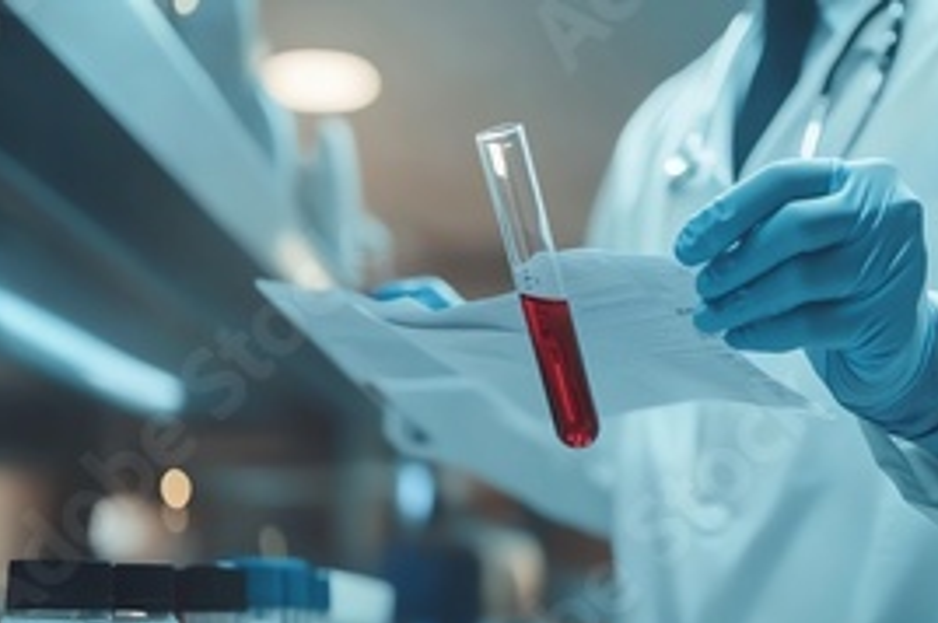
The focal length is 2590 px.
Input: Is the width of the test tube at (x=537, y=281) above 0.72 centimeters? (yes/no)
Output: yes
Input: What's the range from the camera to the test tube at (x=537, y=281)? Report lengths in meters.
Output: Looks like 1.109 meters.
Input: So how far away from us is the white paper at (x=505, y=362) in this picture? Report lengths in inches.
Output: I'd say 48.3 inches.
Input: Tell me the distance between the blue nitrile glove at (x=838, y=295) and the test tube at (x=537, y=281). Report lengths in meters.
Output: Close to 0.129 meters.
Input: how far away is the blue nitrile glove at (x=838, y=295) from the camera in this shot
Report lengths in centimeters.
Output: Depth: 109.3 centimeters.
